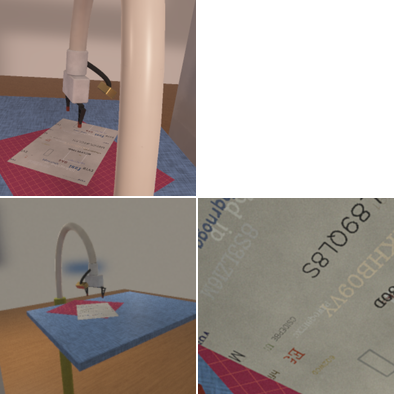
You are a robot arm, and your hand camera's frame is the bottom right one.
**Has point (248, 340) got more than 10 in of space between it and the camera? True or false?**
False.

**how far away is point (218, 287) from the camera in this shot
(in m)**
0.180 m.

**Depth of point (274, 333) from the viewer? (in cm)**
19.7 cm.

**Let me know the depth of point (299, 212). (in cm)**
14.7 cm.

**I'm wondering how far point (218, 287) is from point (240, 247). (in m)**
0.033 m.

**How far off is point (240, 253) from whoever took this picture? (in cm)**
16.5 cm.

